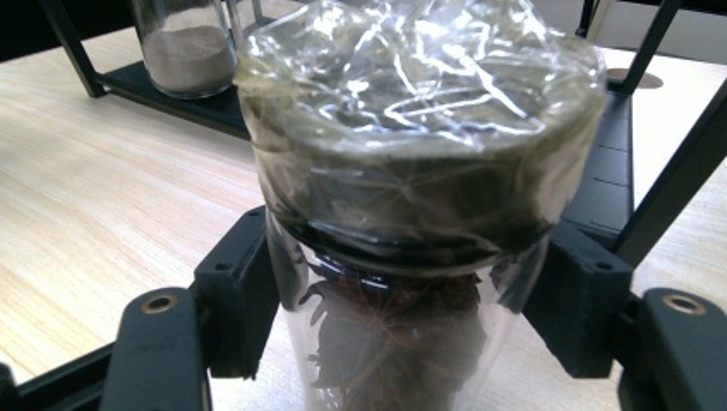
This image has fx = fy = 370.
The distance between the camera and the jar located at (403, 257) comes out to 2.1 inches.
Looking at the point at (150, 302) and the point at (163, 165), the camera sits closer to the point at (150, 302).
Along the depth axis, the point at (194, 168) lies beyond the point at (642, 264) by 2.1 inches.
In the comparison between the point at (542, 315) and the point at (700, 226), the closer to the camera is the point at (542, 315).
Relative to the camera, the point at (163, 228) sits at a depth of 7.6 inches.
